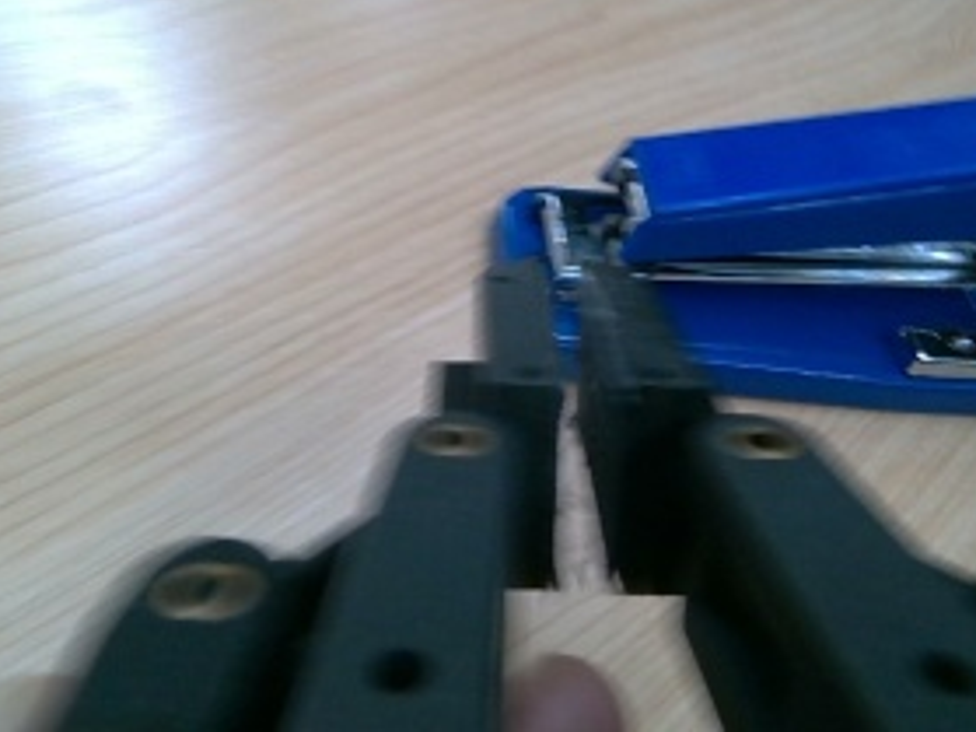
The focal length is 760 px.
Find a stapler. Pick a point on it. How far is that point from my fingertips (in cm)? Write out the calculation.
Where the fingertips would meet: at (547, 362), depth ≈ 11.4 cm
Stapler: at (841, 239), depth ≈ 14.8 cm
Forward = object depth - fingertip depth = 14.8 - 11.4 = 3.4 cm
Right of the fingertips ≈ 6.0 cm
Down from the fingertips ≈ -2.2 cm
Total distance = √(forward² + right² + down²) = √(3.4² + 6.0² + (-2.2)²) = 7.2 cm
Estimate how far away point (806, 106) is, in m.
0.246
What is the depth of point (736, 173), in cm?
14.7
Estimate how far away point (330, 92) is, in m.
0.208
